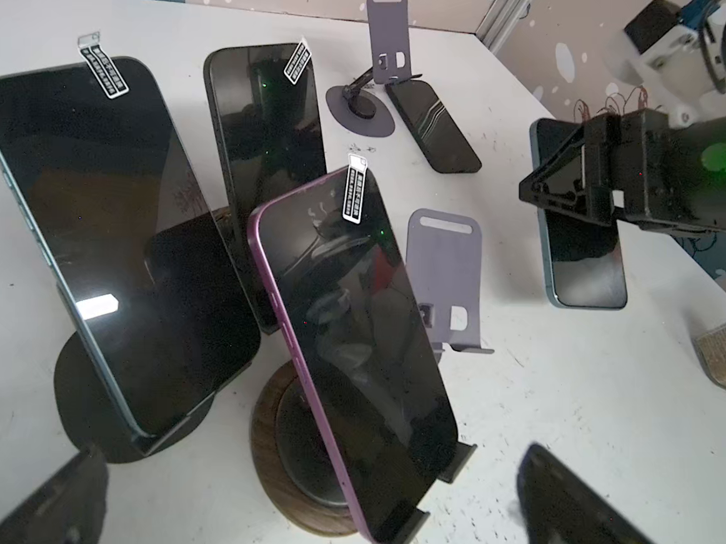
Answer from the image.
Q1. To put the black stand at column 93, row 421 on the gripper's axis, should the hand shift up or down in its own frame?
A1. Down.

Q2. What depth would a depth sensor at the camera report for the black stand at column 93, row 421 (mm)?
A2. 218 mm.

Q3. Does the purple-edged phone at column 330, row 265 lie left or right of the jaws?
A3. Right.

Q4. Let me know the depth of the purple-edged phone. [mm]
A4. 178 mm.

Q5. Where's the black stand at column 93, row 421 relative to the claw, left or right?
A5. Left.

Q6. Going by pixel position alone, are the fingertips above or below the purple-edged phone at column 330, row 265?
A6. Below.

